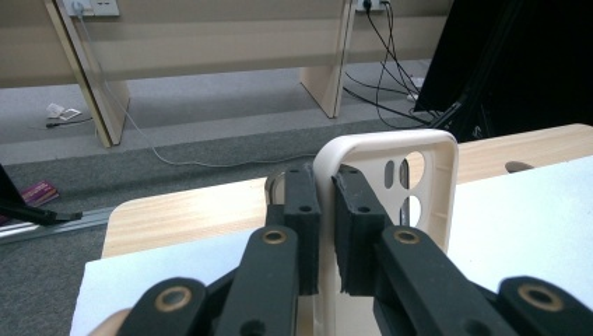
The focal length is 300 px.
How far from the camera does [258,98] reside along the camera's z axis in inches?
78.65

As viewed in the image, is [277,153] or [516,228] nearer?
[516,228]

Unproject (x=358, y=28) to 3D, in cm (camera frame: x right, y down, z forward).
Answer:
(32.0, -69.5, 150.8)

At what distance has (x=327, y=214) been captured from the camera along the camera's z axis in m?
0.097

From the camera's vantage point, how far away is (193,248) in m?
0.287

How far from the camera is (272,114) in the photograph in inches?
72.79

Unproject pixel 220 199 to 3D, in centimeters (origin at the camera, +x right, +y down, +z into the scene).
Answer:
(-9.0, 3.8, 36.5)

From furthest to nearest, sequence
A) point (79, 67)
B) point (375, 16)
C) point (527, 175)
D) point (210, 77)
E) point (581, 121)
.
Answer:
point (210, 77), point (375, 16), point (79, 67), point (581, 121), point (527, 175)

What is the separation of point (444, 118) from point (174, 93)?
5.389ft

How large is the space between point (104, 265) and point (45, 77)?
1.395 metres

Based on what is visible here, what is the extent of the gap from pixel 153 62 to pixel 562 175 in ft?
4.797

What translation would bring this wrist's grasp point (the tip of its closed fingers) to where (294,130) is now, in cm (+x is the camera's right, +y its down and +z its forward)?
(-1.3, -21.4, 159.3)

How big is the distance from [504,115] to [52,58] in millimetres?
1907

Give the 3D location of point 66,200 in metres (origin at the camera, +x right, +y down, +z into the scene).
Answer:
(-0.931, 0.135, 1.224)

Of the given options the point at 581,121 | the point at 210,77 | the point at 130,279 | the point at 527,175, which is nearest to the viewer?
the point at 130,279

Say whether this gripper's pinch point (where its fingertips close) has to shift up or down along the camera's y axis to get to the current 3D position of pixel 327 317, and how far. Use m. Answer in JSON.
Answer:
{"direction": "down", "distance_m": 0.041}

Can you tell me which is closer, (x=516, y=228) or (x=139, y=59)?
(x=516, y=228)

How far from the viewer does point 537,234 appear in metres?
0.318

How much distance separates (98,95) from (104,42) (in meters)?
0.241

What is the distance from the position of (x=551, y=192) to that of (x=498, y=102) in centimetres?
114.6

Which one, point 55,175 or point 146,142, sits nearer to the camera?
point 55,175

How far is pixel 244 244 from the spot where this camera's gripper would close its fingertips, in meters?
0.202

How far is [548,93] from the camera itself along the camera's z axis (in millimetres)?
1114

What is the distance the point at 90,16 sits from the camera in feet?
3.837

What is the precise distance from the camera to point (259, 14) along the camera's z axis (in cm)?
135.7

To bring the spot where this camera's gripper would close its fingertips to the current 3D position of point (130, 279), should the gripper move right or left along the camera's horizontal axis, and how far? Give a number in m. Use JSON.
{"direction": "left", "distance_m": 0.151}

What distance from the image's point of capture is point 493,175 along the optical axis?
0.427 metres
